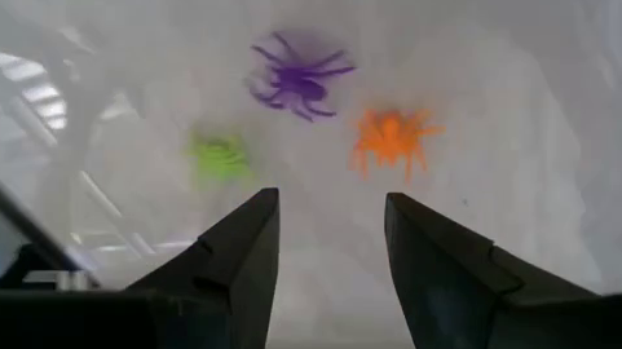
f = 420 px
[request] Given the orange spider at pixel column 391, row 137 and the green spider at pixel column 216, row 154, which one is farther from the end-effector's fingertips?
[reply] green spider
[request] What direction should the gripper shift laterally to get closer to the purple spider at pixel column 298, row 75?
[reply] left
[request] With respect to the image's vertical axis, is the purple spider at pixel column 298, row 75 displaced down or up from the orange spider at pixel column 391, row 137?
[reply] up
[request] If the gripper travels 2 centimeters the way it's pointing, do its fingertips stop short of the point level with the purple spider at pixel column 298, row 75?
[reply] Yes.
